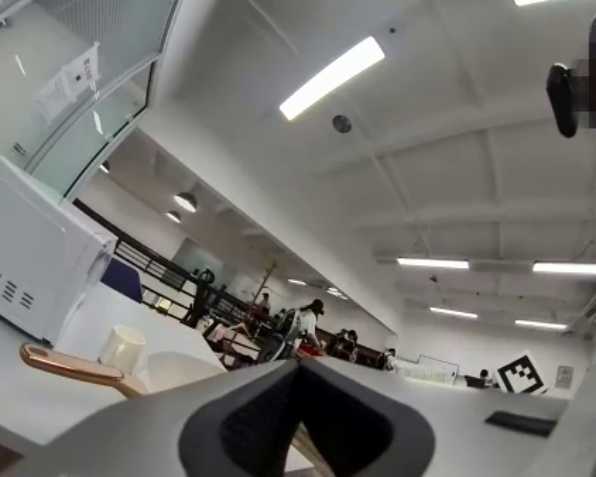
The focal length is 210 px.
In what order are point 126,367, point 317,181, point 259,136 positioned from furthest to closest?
point 317,181, point 259,136, point 126,367

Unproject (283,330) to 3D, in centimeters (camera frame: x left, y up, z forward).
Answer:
(19.8, -124.8, 270.4)

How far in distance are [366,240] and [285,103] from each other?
3.560m

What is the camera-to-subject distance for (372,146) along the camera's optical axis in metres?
2.798

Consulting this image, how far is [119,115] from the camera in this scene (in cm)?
152.2

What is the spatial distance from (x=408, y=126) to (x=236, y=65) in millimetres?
2300

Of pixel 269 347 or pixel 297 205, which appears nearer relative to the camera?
pixel 269 347

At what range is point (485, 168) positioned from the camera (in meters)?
2.172

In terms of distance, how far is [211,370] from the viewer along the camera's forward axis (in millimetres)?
490

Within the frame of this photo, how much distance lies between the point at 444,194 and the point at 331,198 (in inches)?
77.39

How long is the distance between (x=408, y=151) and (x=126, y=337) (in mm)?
3239

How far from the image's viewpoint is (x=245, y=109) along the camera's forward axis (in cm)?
287.6

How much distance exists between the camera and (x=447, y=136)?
2.126 m

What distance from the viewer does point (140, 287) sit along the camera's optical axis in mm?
1375

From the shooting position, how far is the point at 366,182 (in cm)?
341.5

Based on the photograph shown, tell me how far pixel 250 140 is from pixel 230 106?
22.74 inches

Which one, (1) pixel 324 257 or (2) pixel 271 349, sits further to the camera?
(1) pixel 324 257

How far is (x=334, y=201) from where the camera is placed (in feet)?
13.362

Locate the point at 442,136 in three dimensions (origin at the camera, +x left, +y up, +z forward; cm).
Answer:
(-173.5, 125.6, 216.3)

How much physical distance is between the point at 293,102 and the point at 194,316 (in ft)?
7.836

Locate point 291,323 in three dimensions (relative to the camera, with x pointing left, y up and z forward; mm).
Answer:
(81, -1124, 2659)

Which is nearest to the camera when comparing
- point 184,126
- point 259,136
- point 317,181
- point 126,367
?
point 126,367

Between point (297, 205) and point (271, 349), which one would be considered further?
point (297, 205)
